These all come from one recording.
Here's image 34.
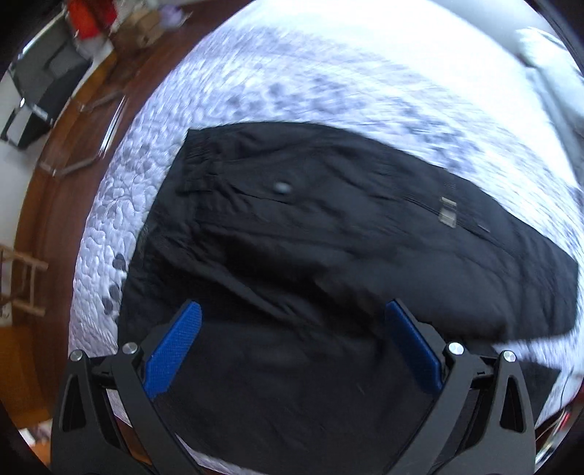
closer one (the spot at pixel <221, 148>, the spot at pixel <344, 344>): the spot at pixel <344, 344>
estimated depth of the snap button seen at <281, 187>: 219 millimetres
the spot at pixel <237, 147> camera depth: 237 millimetres
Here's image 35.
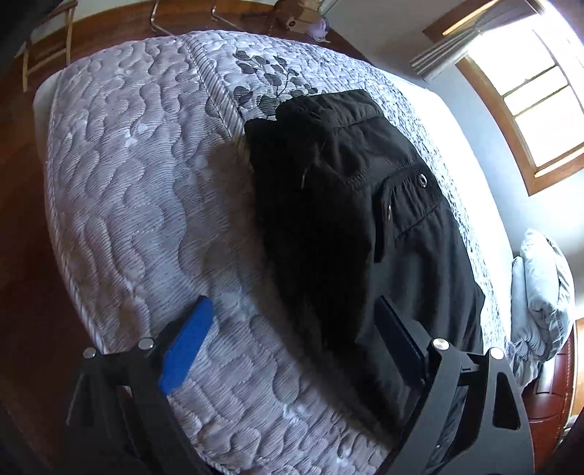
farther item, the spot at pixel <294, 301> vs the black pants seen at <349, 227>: the spot at pixel <294, 301>
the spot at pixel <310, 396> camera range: 134 millimetres
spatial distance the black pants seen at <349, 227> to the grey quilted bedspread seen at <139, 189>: 124 millimetres
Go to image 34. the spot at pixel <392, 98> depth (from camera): 284 millimetres
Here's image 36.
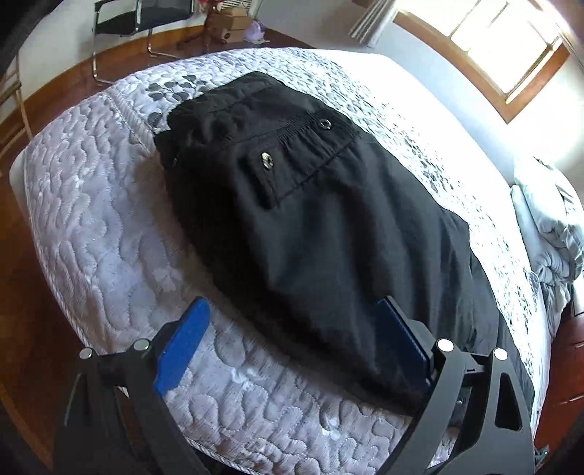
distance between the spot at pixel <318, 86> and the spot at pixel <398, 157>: 229 millimetres
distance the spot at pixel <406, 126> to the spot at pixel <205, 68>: 542 millimetres
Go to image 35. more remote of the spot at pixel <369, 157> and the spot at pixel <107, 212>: the spot at pixel <369, 157>
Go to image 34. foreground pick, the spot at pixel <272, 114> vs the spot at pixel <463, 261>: the spot at pixel <463, 261>
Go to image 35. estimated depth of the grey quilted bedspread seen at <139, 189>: 108 millimetres
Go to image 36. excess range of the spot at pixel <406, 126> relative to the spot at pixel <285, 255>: 387 millimetres
